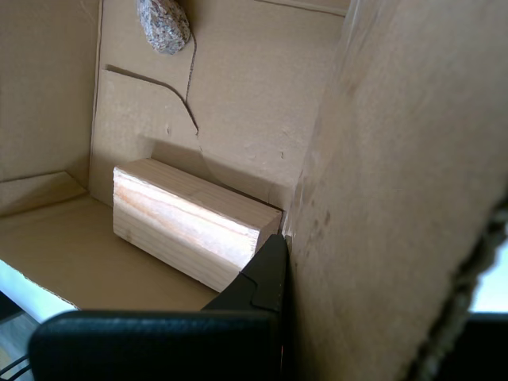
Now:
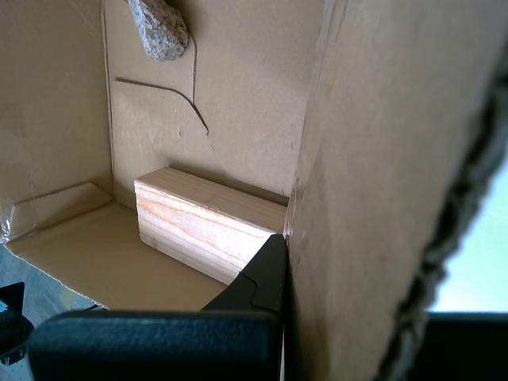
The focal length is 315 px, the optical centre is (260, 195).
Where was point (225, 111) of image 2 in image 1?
[218, 113]
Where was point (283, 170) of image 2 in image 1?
[270, 177]
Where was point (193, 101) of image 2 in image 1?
[185, 99]
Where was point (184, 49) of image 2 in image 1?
[184, 45]
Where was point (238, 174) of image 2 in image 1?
[224, 177]
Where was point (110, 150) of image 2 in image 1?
[90, 140]
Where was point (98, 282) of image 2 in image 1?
[62, 276]
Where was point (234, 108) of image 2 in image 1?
[227, 110]
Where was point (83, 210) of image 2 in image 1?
[53, 200]
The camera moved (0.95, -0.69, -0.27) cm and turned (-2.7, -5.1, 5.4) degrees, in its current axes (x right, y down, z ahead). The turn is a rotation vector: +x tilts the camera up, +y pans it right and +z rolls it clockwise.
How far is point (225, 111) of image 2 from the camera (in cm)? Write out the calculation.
In image 1: (218, 113)
Lens distortion: small
Corrected for the turn = (218, 113) rotated by (2.7, 5.1, -5.4) degrees = (238, 101)
Disparity in x = 238 - 225 = 13 px
Pixels from centre = 238 - 260 = -22 px
Depth = (focal length * move right - pixels from centre * move ahead) / disparity = (315 * 0.95 - (-22) * (-0.27)) / 13 = (299.25 - 5.94) / 13 = 293.31 / 13 = 22.6 cm
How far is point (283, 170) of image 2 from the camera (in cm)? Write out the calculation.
In image 1: (270, 177)
Lens distortion: small
Corrected for the turn = (270, 177) rotated by (2.7, 5.1, -5.4) degrees = (296, 160)
Disparity in x = 296 - 283 = 13 px
Pixels from centre = 296 - 260 = 36 px
Depth = (focal length * move right - pixels from centre * move ahead) / disparity = (315 * 0.95 - 36 * (-0.27)) / 13 = (299.25 - (-9.72)) / 13 = 308.97 / 13 = 23.8 cm
